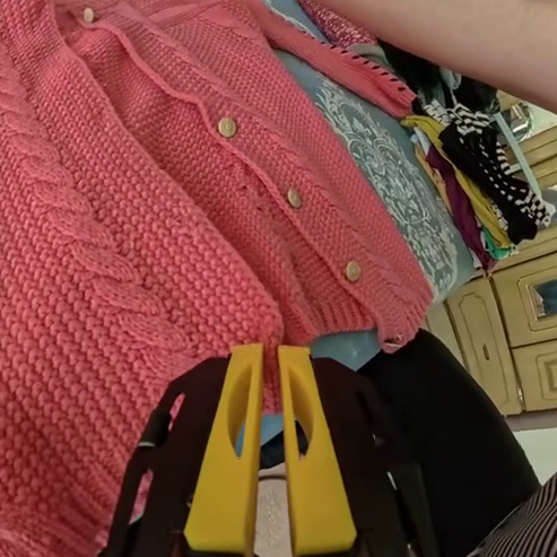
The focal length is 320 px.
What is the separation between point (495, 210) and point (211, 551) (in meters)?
0.690

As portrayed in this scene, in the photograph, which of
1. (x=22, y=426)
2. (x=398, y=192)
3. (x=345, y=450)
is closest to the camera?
(x=345, y=450)

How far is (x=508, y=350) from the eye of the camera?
1.191 m

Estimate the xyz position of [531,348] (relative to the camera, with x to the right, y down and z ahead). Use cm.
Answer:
(111.4, 23.4, 111.6)

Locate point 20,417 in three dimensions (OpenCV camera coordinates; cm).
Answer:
(-11.8, 5.5, 10.5)

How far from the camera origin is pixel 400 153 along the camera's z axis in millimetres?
574

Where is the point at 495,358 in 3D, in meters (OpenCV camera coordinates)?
(1.005, 0.311, 1.237)

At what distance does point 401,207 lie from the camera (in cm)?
46.0

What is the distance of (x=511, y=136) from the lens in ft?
3.019

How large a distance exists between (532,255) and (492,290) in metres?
0.242

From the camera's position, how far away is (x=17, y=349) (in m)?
0.116

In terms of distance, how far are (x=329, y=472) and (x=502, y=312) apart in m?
1.503

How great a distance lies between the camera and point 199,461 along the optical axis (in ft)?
0.229

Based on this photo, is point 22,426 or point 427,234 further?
point 427,234

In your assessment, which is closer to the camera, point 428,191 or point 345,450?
point 345,450

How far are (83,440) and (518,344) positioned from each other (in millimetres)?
1567

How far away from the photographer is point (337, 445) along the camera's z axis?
0.247 ft

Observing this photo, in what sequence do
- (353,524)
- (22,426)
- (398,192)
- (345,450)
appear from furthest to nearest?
(398,192)
(22,426)
(345,450)
(353,524)

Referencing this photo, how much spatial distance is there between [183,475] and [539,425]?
5.541 feet

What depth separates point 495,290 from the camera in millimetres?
1226

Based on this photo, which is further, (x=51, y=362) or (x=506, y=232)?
(x=506, y=232)

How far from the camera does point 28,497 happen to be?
0.299 ft

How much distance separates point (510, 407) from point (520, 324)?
0.410 metres
